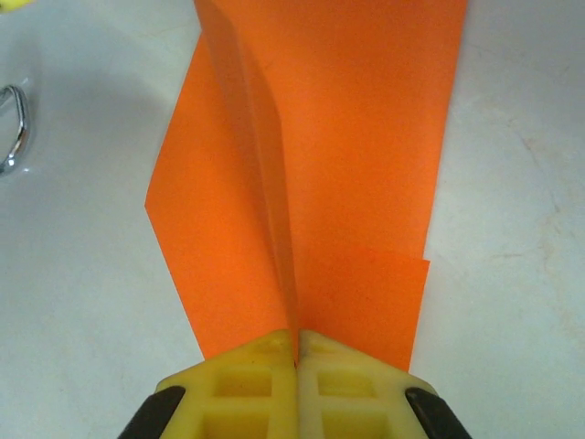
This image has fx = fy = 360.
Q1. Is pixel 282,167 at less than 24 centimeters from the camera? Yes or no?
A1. yes

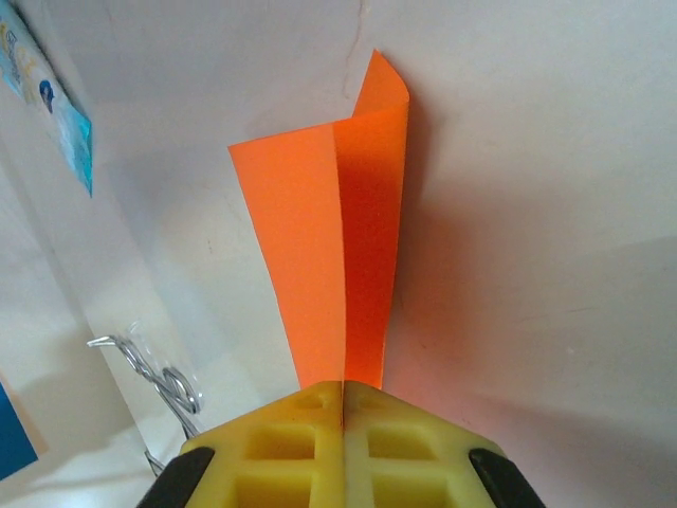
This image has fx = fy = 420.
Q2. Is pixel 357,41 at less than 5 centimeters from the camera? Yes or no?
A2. no

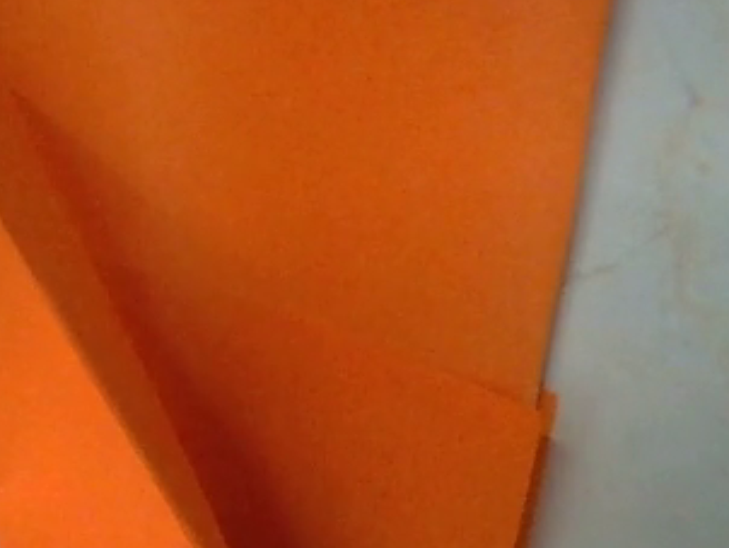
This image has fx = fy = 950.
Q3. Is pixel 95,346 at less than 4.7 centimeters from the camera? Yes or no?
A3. no

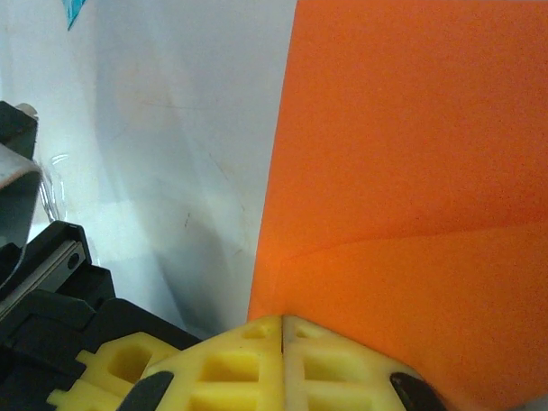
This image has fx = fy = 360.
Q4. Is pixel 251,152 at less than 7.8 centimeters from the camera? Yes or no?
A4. no

